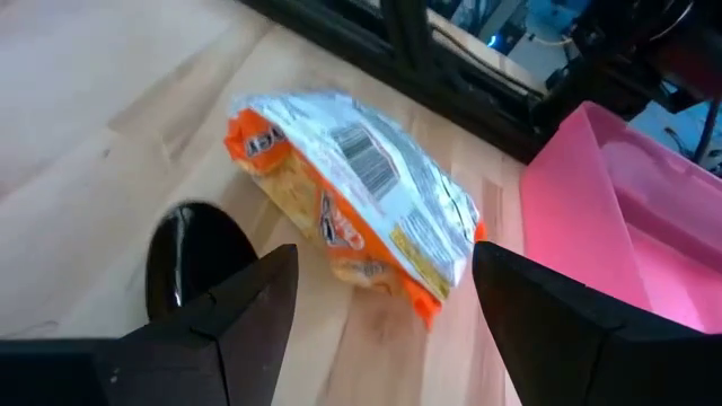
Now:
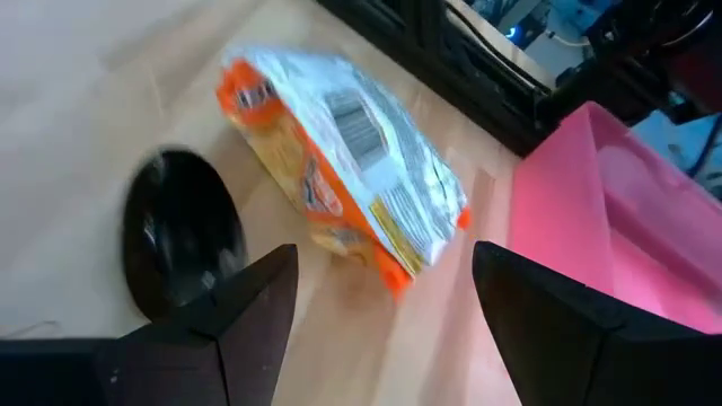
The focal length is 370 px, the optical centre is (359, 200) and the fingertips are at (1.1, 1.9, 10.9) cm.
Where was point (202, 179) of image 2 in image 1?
[220, 229]
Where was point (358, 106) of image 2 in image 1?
[364, 137]
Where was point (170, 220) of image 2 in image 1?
[195, 273]
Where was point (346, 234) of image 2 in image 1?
[369, 265]
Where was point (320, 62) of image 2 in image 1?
[322, 101]
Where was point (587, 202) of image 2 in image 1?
[599, 201]
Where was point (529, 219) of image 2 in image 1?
[543, 224]
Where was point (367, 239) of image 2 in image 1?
[391, 268]
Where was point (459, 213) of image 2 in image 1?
[475, 228]
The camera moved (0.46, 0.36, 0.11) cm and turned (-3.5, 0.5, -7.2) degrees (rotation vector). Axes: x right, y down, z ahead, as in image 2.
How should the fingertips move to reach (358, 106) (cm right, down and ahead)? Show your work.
Match in image 1: (364, 137)
Lens distortion: small
Corrected for the turn = (364, 137) rotated by (3.5, -0.5, 7.2) degrees = (370, 114)
Disparity in x = 370 - 358 = 12 px
Pixels from centre = 370 - 359 = 11 px
Depth = (focal length * move right - pixels from centre * move ahead) / disparity = (370 * 0.46 - 11 * 0.11) / 12 = (170.2 - 1.21) / 12 = 168.99 / 12 = 14.1 cm
Right of the camera = (x - centre x) * depth / focal length = (358 - 359) * 14.1 / 370 = 0.0 cm
Down from the camera = (y - centre y) * depth / focal length = (106 - 200) * 14.1 / 370 = -3.6 cm
From the fingertips = (right, down, depth) - fingertips = (0.0, -3.6, 14.1) - (1.1, 1.9, 10.9) = (-1.1, -5.5, 3.2) cm
If I closed now, would that point be between the fingertips? no
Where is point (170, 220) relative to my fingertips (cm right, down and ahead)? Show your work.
Match in image 1: (195, 273)
Lens distortion: small
Corrected for the turn = (195, 273) rotated by (3.5, -0.5, 7.2) degrees = (186, 229)
Disparity in x = 186 - 170 = 16 px
Pixels from centre = 186 - 359 = -173 px
Depth = (focal length * move right - pixels from centre * move ahead) / disparity = (370 * 0.46 - (-173) * 0.11) / 16 = (170.2 - (-19.03)) / 16 = 189.23 / 16 = 11.8 cm
Right of the camera = (x - centre x) * depth / focal length = (170 - 359) * 11.8 / 370 = -6.0 cm
Down from the camera = (y - centre y) * depth / focal length = (220 - 200) * 11.8 / 370 = 0.6 cm
From the fingertips = (right, down, depth) - fingertips = (-6.0, 0.6, 11.8) - (1.1, 1.9, 10.9) = (-7.1, -1.3, 0.9) cm
If I closed now, would that point be between the fingertips? no
